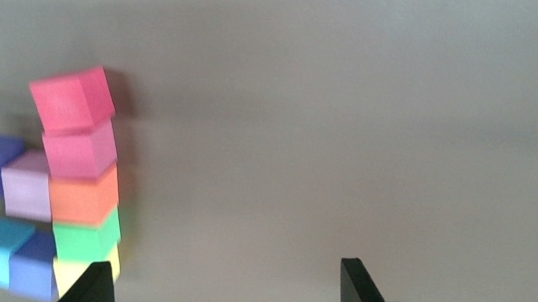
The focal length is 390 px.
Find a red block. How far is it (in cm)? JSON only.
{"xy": [74, 102], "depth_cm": 42.5}
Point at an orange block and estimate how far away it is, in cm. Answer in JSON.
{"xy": [81, 201], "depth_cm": 47.2}
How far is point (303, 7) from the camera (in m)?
0.432
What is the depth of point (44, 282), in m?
0.518
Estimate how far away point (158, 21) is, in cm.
45.2
